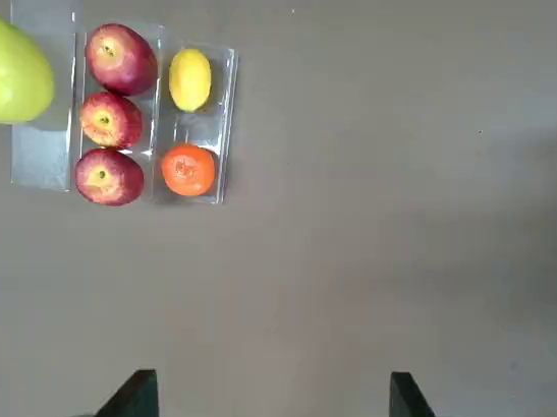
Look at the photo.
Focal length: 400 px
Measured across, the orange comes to 74 millimetres.
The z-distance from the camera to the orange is 556 millimetres.
